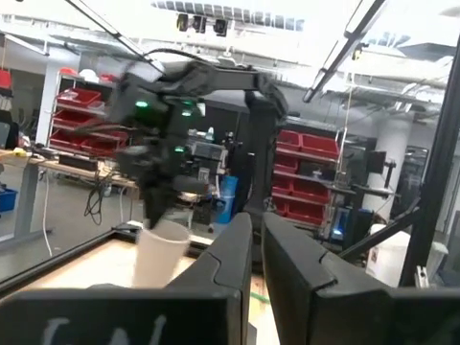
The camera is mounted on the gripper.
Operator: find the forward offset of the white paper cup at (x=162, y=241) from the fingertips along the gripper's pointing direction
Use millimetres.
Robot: 301mm
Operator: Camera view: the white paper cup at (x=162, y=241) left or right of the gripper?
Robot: left
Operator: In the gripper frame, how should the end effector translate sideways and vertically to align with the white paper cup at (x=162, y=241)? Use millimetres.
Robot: left: 111mm, then down: 193mm
